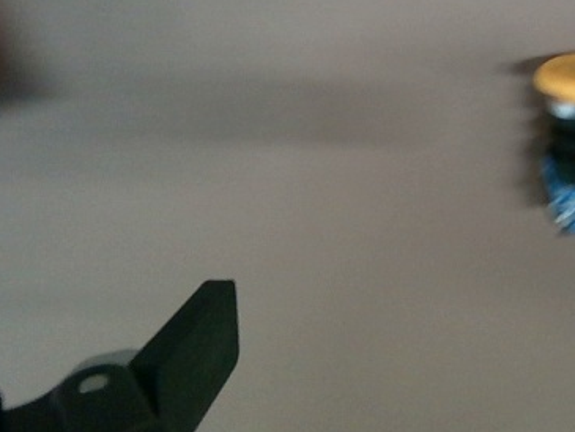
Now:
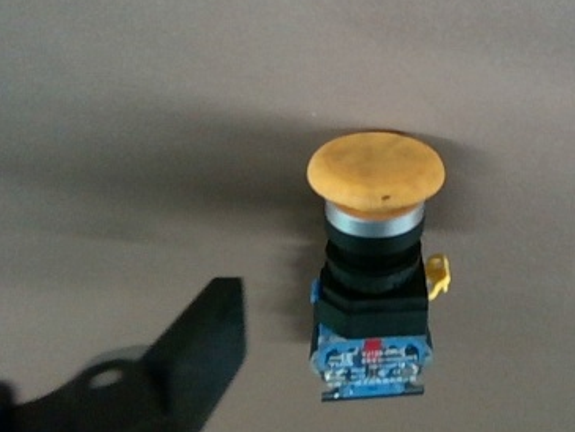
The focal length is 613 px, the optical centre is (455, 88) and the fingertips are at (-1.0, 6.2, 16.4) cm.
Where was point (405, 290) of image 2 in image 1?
out of view
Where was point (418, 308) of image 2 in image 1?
out of view
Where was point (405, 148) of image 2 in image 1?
out of view
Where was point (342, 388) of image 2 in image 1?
[570, 226]
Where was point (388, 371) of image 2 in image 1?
out of view
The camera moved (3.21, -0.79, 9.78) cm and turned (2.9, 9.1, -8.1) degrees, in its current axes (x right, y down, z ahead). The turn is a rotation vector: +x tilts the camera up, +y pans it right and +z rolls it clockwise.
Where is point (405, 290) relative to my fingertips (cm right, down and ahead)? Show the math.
Same point in image 1: out of view, so can't triangulate
Estimated depth ≈ 17.9 cm
Right of the camera = (x - centre x) × depth / focal length = (405 - 455) × 17.9 / 613 = -1.5 cm
Down from the camera = (y - centre y) × depth / focal length = (290 - 88) × 17.9 / 613 = 5.9 cm
From the fingertips = (right, down, depth) - fingertips = (-1.5, 5.9, 17.9) - (-1.0, 6.2, 16.4) = (-0.5, -0.3, 1.5) cm
Is that point where the fingertips would close? maybe
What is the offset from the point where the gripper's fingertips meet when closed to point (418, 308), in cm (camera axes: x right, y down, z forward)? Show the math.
Same point in image 1: out of view, so can't triangulate
Estimated depth ≈ 17.9 cm
Right of the camera = (x - centre x) × depth / focal length = (418 - 455) × 17.9 / 613 = -1.1 cm
Down from the camera = (y - centre y) × depth / focal length = (308 - 88) × 17.9 / 613 = 6.4 cm
From the fingertips = (right, down, depth) - fingertips = (-1.1, 6.4, 17.9) - (-1.0, 6.2, 16.4) = (-0.1, 0.2, 1.5) cm
Is that point where the fingertips would close? maybe
